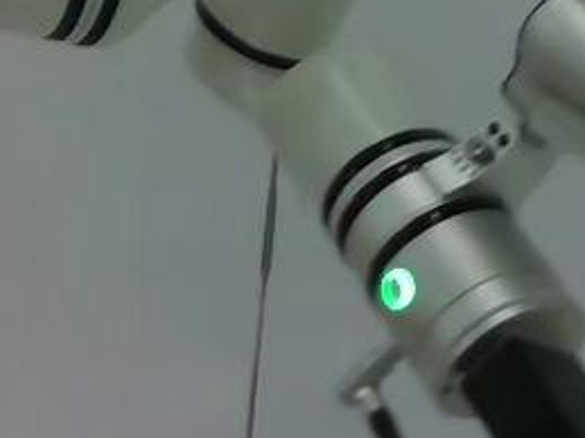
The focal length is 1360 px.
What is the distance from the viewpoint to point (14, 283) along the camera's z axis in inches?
29.99

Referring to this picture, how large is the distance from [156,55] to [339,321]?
18.5cm

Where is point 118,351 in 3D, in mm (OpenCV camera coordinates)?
(-98, 74, 775)

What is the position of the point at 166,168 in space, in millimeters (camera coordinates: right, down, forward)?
(-71, -29, 766)

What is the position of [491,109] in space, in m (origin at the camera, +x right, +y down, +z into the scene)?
(0.115, -0.064, 0.789)

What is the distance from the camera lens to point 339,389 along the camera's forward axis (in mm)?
790

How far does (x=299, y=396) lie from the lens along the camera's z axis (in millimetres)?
793

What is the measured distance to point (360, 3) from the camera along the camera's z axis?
770 mm

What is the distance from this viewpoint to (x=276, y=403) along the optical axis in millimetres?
792

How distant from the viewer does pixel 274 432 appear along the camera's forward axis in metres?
0.794

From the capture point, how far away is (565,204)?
80.3 centimetres

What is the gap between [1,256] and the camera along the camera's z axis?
75.9 cm

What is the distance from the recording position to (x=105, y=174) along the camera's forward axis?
76.2 centimetres
